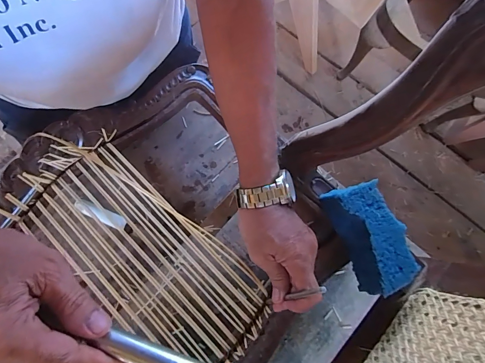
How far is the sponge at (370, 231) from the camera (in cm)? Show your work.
Edge pixels: (349, 186), (398, 291)
True size ~ 15.4 cm
Size in the image = sqrt((398 - 349)**2 + (291 - 186)**2) = 116 px
Focal length ~ 320 px
Depth = focal length * true size / size in the image = 320 * 15.4 / 116 = 42.5 cm
